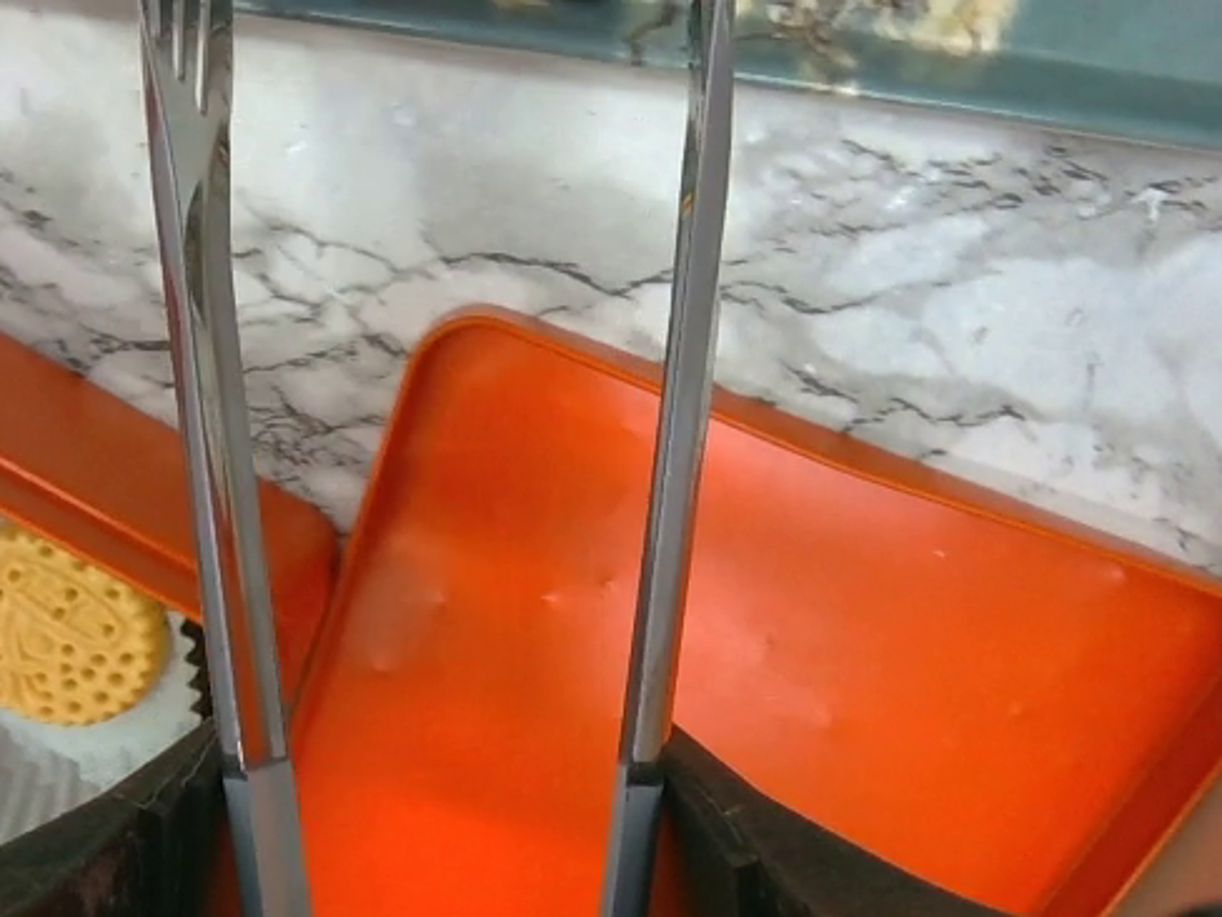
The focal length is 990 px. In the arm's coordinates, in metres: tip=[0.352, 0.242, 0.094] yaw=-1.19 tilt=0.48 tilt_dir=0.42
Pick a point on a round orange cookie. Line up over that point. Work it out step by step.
Round orange cookie: pixel (56, 637)
Where the gripper would land: (470, 568)
Error right in the image: about -0.090 m
Error up in the image: about -0.009 m
Image right, in the arm's axes = (cos(yaw), sin(yaw)) = (cos(-1.19), sin(-1.19)) = (0.372, -0.928)
Image up, in the arm's axes = (-sin(yaw), cos(yaw)) = (0.928, 0.372)
Move = error right * image right + error up * image up = -0.090 * (0.372, -0.928) + (-0.009) * (0.928, 0.372) = (-0.042, 0.080) m
Target = tip + move = (0.352, 0.242) + (-0.042, 0.080) = (0.310, 0.322) m
Length of the move = sqrt((-0.042)^2 + 0.080^2) = 0.090 m
Already lined up (within 0.02 m)? 0.090 >= 0.02, so no
